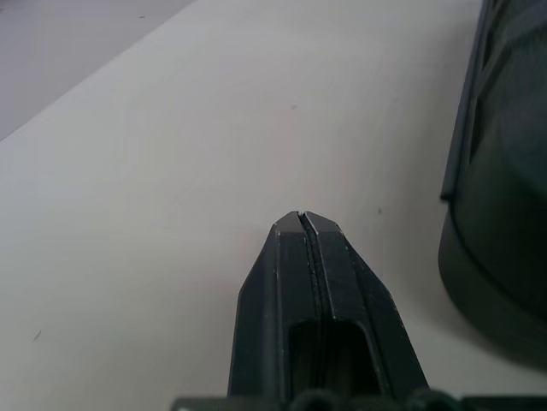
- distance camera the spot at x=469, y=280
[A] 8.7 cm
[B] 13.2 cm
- [A] 8.7 cm
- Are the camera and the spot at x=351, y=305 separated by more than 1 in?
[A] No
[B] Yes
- [B] Yes
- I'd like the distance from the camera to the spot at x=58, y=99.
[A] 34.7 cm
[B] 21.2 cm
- [B] 21.2 cm
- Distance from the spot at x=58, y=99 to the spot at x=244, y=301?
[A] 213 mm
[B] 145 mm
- [A] 213 mm
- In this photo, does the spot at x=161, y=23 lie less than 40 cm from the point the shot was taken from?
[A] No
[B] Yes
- [B] Yes
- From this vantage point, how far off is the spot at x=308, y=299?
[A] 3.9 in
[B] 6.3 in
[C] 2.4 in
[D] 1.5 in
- [C] 2.4 in
